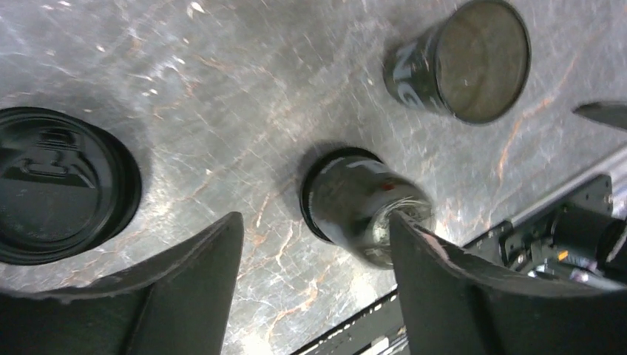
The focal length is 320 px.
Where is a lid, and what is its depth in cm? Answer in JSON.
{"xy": [61, 169], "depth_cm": 19.6}
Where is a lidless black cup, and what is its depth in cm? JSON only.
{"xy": [455, 74], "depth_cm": 22.4}
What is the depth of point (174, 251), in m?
0.097
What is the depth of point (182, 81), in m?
0.250
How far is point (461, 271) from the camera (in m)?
0.079
